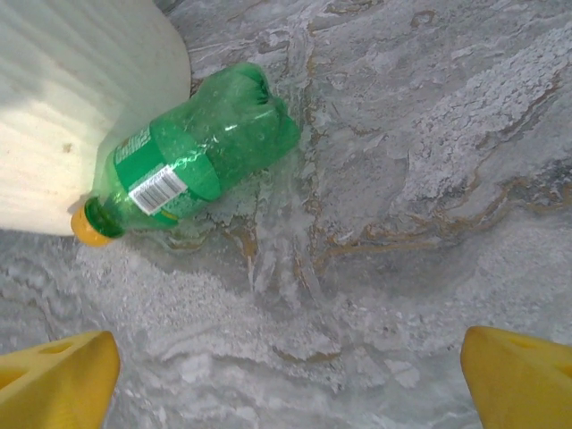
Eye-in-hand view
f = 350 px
How far are the crinkled green bottle near x=192, y=156 and the marbled grey worktop near x=429, y=179 from each other? Answer in a sentence.

My estimate is 0.130 m.

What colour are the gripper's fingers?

Yellow

Depth reading at point x=279, y=41? Tell me briefly.

0.257 m.

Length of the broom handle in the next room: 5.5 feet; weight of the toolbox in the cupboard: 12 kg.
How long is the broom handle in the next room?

5.5 feet

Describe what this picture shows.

A plastic bottle lies on its side on a grey marbled surface, next to a large white object, with two gripper fingers visible at the bottom corners.

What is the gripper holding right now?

Nothing

Of point x=54, y=195 and the crinkled green bottle near x=192, y=156, which is a longer way from the camera? Answer in a sentence.

That's point x=54, y=195.

